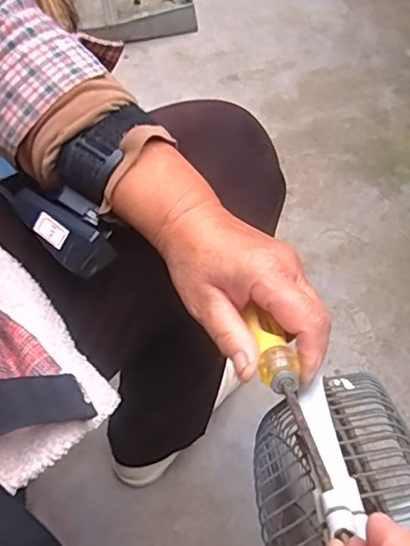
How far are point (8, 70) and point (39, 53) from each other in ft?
0.070

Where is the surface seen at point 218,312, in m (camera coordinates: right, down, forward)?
(0.010, 0.023, 0.322)

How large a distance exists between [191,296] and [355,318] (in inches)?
21.50

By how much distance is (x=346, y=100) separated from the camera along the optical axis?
1.098m

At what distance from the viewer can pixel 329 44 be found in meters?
1.237

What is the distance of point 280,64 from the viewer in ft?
3.992

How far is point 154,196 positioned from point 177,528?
48.0 cm

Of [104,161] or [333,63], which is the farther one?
[333,63]

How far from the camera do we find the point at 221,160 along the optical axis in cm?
46.2

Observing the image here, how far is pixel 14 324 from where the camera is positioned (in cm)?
38.0

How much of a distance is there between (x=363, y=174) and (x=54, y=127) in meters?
0.747

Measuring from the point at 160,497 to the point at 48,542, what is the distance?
410 millimetres

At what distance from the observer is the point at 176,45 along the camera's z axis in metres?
1.255

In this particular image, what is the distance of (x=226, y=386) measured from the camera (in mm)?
721

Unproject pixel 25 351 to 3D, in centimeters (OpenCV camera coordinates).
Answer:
(-11.0, 4.9, 36.8)

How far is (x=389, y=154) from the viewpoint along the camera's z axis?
39.54 inches

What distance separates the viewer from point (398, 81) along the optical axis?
45.21 inches

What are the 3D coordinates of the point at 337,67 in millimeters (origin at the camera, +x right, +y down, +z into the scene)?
(304, -467, 1186)

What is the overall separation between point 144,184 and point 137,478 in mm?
452
